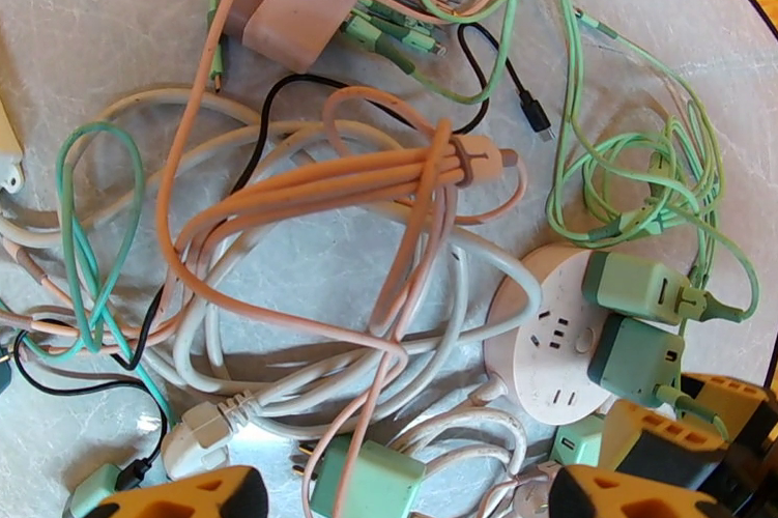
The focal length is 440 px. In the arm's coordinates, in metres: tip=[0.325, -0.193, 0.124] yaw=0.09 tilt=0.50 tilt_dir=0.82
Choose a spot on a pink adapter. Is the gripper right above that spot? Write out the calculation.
Pink adapter: pixel (295, 8)
Going straight down, the gripper lands at: (310, 337)
Error right in the image ≈ -0.013 m
Error up in the image ≈ 0.138 m
Image right, in the arm's axes = (cos(yaw), sin(yaw)) = (cos(0.09), sin(0.09)) = (0.996, 0.090)
Image up, in the arm's axes = (-sin(yaw), cos(yaw)) = (-0.090, 0.996)
Move = error right * image right + error up * image up = -0.013 * (0.996, 0.090) + 0.138 * (-0.090, 0.996) = (-0.025, 0.136) m
Target = tip + move = (0.325, -0.193) + (-0.025, 0.136) = (0.300, -0.057) m
Distance to move = sqrt((-0.025)^2 + 0.136^2) = 0.138 m
Lined up (within 0.02 m)? 0.138 >= 0.02, so no
